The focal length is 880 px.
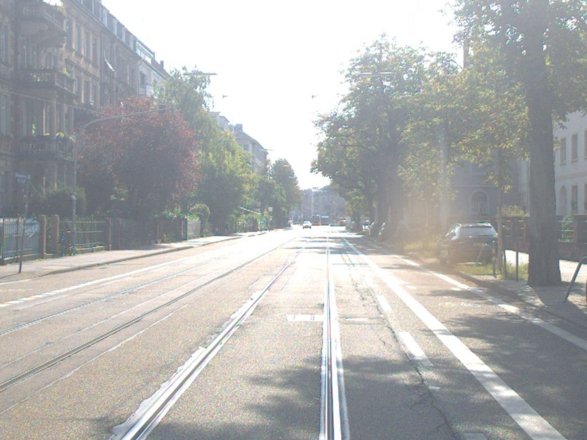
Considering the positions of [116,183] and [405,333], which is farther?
[116,183]

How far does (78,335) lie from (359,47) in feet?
163

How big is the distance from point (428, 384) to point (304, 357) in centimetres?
216

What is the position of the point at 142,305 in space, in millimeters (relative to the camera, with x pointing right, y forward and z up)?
(-3017, 17813, -1631)

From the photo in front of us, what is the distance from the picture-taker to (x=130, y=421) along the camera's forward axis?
7.25m

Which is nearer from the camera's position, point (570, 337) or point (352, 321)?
point (570, 337)

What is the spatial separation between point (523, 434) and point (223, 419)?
7.94 feet

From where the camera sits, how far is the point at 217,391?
8.35 metres

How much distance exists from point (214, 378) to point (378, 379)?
170cm

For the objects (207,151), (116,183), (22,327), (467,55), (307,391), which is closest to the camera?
(307,391)

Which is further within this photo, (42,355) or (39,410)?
(42,355)

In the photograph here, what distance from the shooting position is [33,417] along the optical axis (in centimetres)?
734

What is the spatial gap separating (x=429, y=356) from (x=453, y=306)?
268 inches

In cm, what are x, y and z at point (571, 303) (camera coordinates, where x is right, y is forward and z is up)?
(560, 1750, -161)

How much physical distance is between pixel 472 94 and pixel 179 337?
16136mm

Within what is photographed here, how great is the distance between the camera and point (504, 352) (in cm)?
1123

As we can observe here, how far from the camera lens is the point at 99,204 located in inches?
2483

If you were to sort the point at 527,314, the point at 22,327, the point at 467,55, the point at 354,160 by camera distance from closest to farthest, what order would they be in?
the point at 22,327
the point at 527,314
the point at 467,55
the point at 354,160

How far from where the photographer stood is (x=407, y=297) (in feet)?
64.0

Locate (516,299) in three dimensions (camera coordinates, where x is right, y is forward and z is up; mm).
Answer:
(4601, 17970, -1558)

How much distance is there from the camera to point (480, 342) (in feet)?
39.7

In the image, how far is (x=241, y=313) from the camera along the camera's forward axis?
53.4 feet

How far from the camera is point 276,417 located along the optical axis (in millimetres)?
7299
